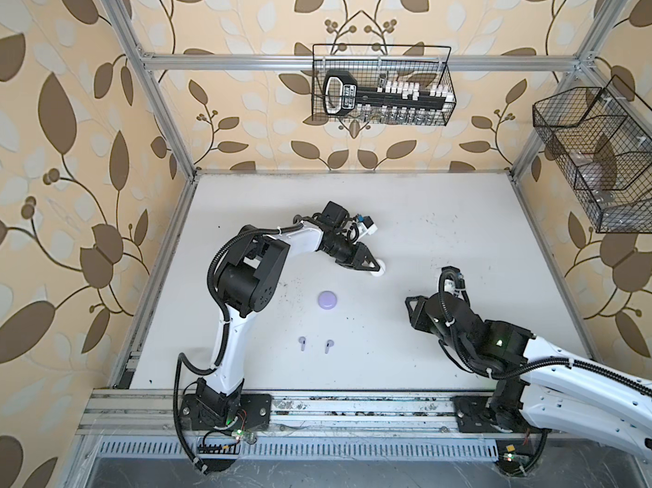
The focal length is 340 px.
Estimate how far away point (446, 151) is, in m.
1.19
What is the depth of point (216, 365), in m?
0.62
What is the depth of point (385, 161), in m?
1.23
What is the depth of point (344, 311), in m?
0.91
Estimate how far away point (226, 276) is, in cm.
57.9
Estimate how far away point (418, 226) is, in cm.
109.6
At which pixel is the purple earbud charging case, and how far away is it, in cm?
(325, 299), 91.7 cm
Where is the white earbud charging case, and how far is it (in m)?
(381, 271), 0.929 m
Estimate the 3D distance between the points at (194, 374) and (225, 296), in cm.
19.9
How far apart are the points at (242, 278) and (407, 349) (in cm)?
48.9
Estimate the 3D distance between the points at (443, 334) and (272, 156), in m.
0.84
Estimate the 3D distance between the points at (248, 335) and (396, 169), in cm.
81.7
